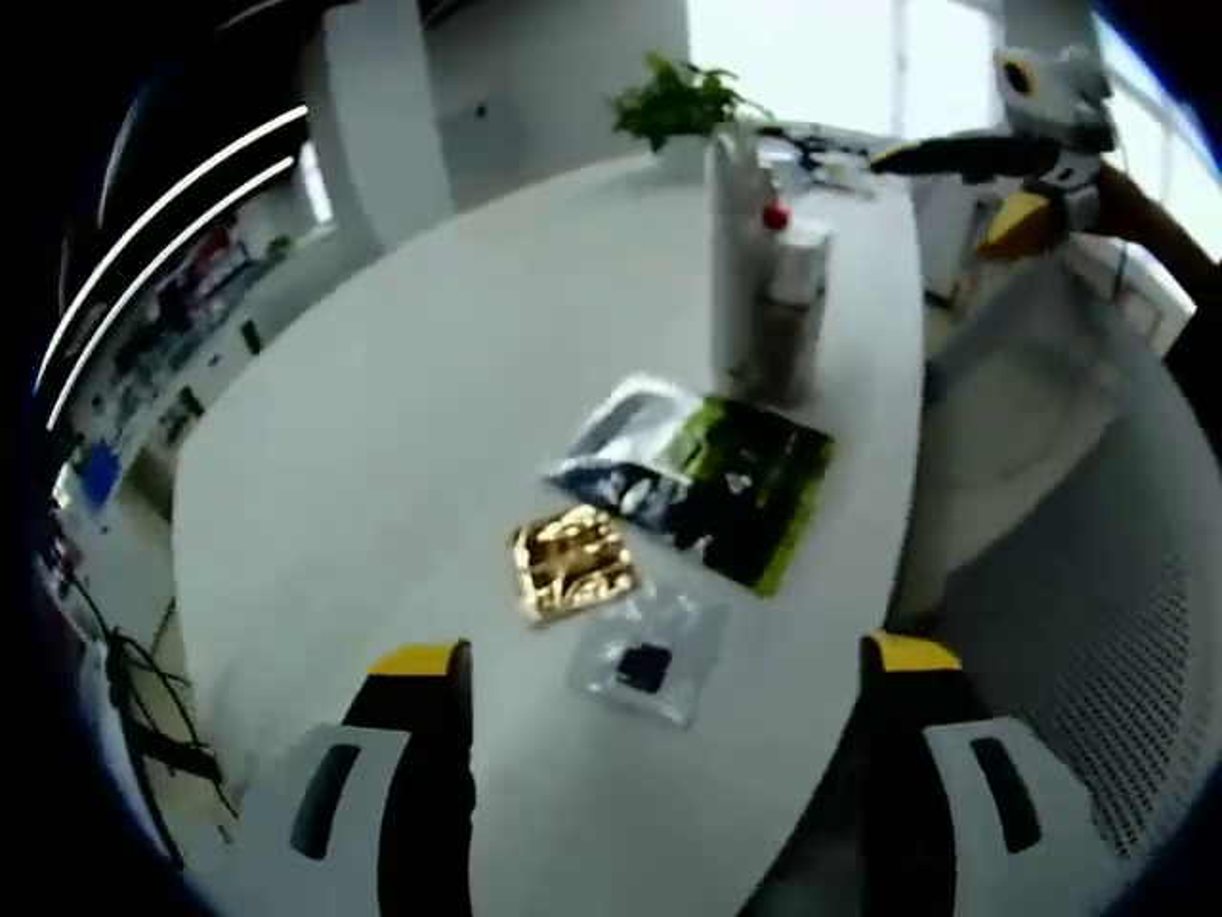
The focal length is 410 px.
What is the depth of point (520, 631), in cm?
19.0
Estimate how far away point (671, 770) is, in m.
0.141
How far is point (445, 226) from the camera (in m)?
0.849
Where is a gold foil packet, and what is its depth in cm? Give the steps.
Pixel: (569, 554)
Opposite edges: (520, 580), (624, 541)
Apparent size = sqrt((624 - 520)**2 + (580 - 541)**2) = 111 px
Actual size ~ 6.1 cm
Depth = focal length * actual size / apparent size = 410 * 6.1 / 111 = 22.5 cm
